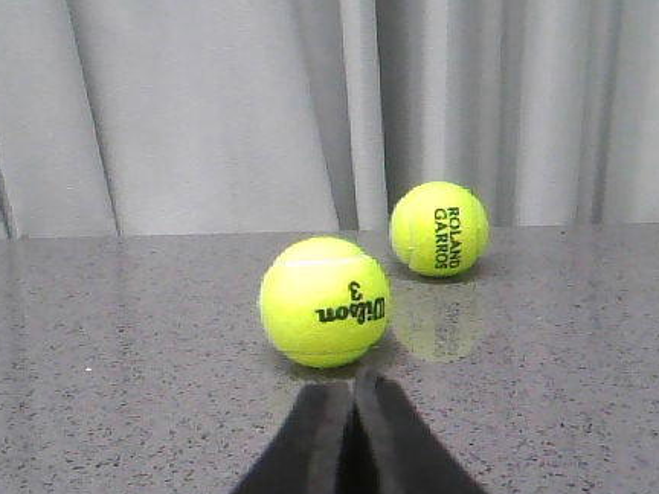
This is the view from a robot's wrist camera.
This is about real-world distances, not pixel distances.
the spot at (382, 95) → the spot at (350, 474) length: 57 centimeters
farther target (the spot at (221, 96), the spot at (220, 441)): the spot at (221, 96)
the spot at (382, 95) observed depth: 64 centimeters
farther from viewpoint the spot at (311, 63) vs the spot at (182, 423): the spot at (311, 63)
